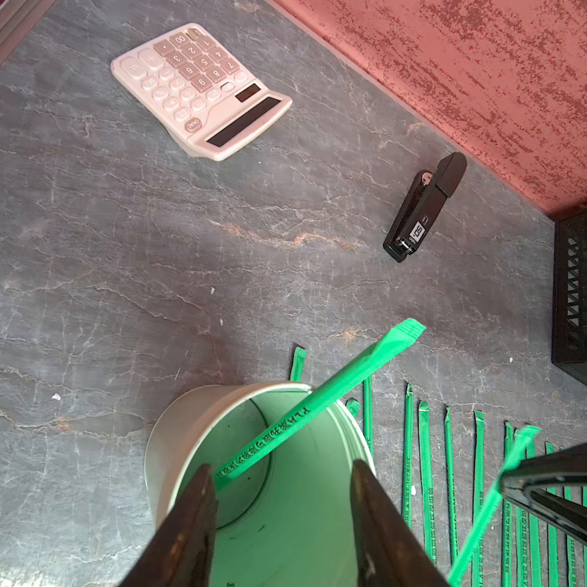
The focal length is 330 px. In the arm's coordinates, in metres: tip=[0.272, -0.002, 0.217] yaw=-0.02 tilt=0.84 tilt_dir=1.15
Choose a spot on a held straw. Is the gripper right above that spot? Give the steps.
Held straw: pixel (485, 508)
Going straight down, the gripper lands at: (181, 424)
Gap right in the picture ≈ 0.349 m
Gap up in the picture ≈ -0.096 m
Picture right, in the arm's axes = (cos(yaw), sin(yaw)) = (cos(-0.02), sin(-0.02)) = (1.000, -0.020)
Picture up, in the arm's axes = (-sin(yaw), cos(yaw)) = (0.020, 1.000)
Move = gap right × picture right + gap up × picture up = 0.349 × (1.000, -0.020) + (-0.096) × (0.020, 1.000) = (0.347, -0.103) m
Goal = tip + move = (0.272, -0.002) + (0.347, -0.103) = (0.619, -0.105) m
Distance to move = √(0.347² + (-0.103)²) = 0.362 m
Lined up (within 0.02 m)? 0.362 ≥ 0.02, so no
